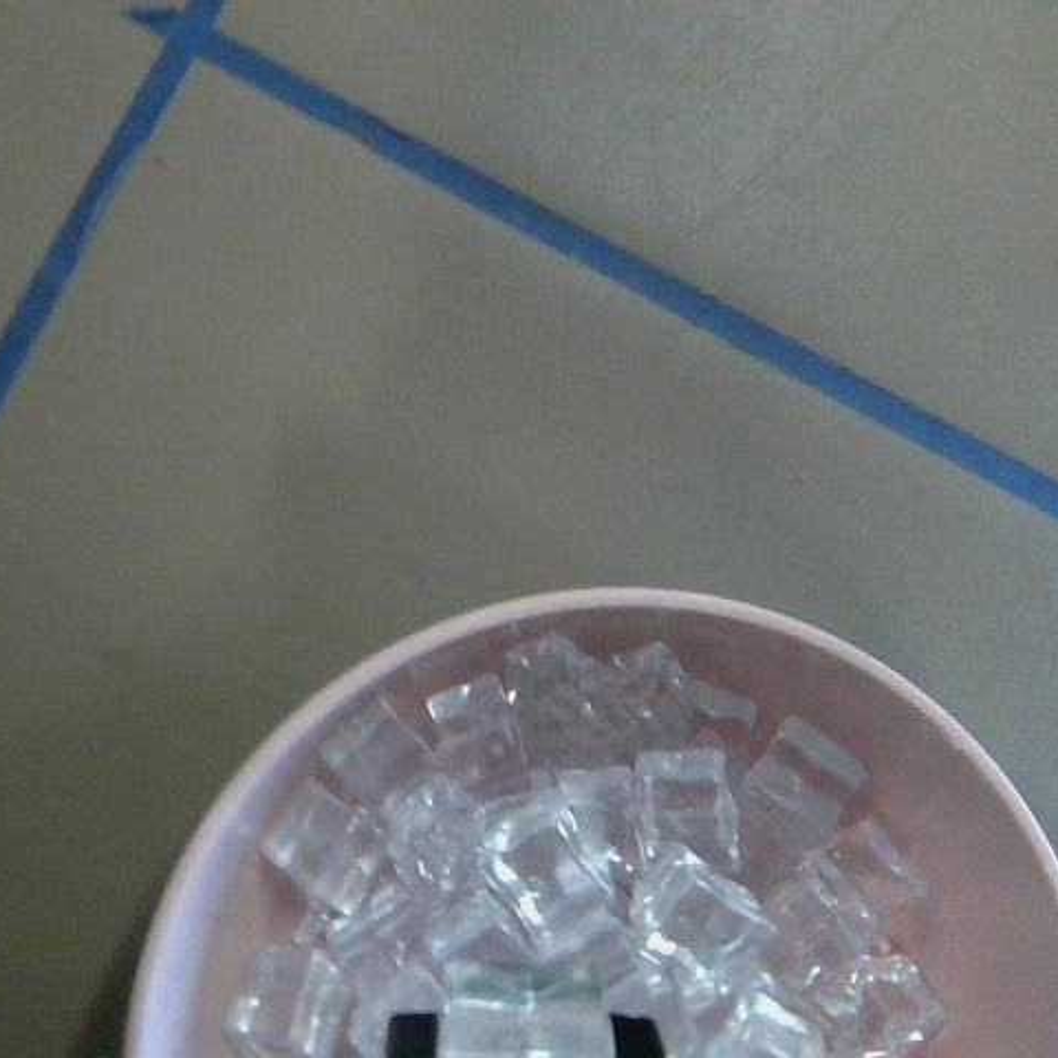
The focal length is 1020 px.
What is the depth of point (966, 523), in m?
0.327
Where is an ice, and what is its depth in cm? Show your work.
Position in the image: (684, 792)
Endpoints: (642, 815), (735, 809)
Size in pixels = sqrt((735 - 642)^2 + (815 - 809)^2) = 93 px
Physical size: about 2.5 cm
Distance = focal length * physical size / size in pixels = 1020 * 2.5 / 93 = 27.4 cm
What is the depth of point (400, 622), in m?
0.323
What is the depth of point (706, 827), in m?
0.269
